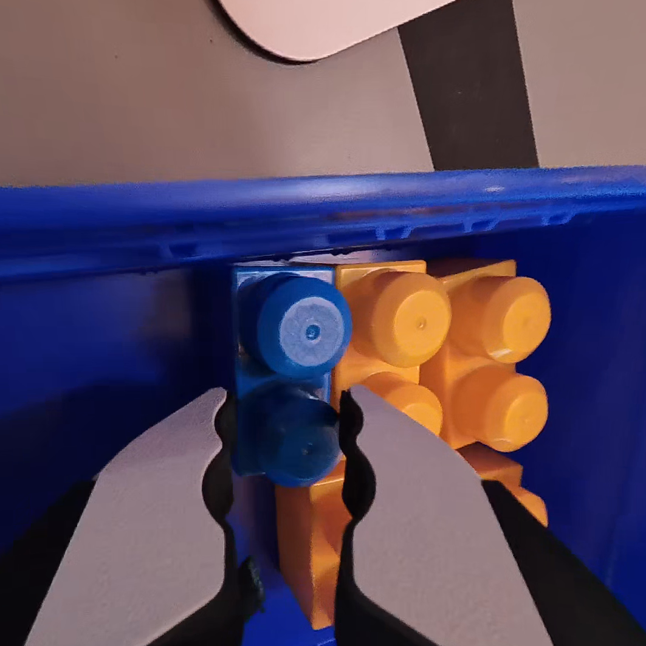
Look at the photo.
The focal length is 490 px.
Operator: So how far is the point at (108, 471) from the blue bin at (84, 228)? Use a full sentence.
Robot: The actual distance between the point at (108, 471) and the blue bin at (84, 228) is close to 4.6 cm.
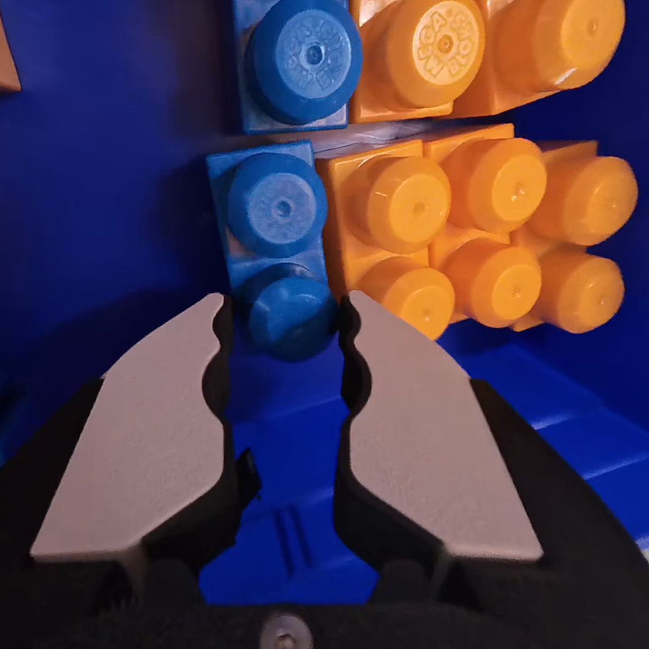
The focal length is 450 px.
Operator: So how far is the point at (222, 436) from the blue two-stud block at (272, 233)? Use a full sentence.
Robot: The actual distance between the point at (222, 436) and the blue two-stud block at (272, 233) is close to 5.9 cm.
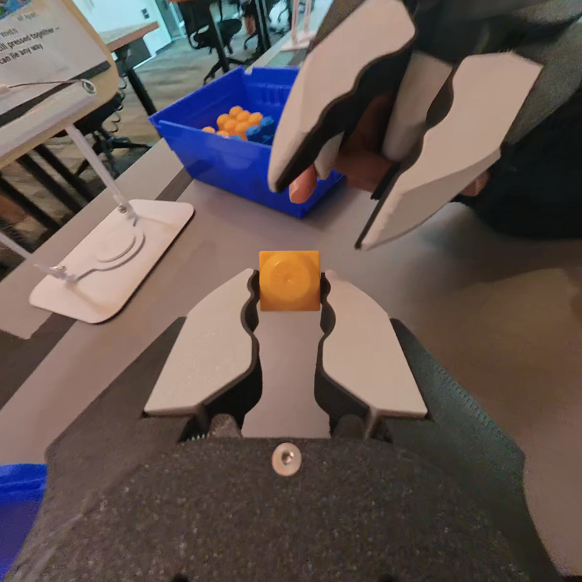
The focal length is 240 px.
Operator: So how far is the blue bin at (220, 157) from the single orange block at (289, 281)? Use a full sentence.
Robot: The actual distance between the blue bin at (220, 157) and the single orange block at (289, 281) is close to 31.0 cm.
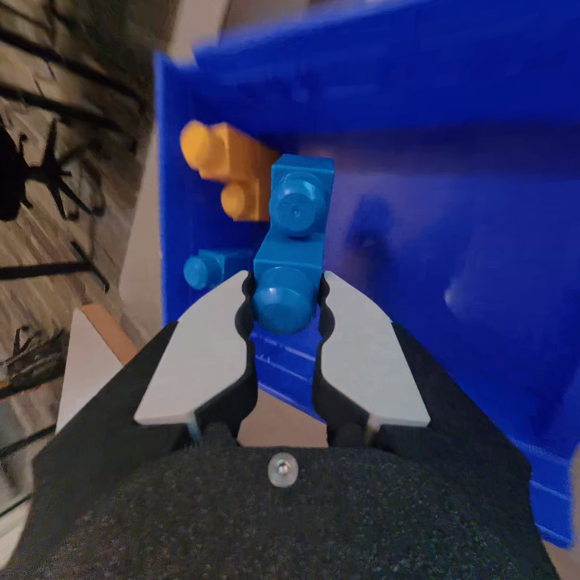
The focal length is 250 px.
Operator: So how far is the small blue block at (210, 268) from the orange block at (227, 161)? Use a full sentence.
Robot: The actual distance between the small blue block at (210, 268) and the orange block at (227, 161) is close to 8.2 cm.
